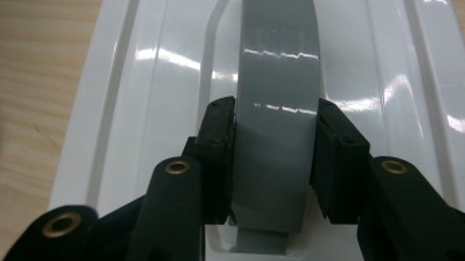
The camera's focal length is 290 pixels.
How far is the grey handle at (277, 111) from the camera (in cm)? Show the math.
True span ~ 2.3 cm
Edge pixels: (235, 109), (317, 114)
Span in the image = sqrt((317 - 235)**2 + (114 - 109)**2) = 82 px
Depth = focal length * true span / span in the image = 290 * 2.3 / 82 = 8.1 cm
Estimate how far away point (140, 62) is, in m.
0.150
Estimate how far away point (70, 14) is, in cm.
16.7
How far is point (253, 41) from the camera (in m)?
0.088
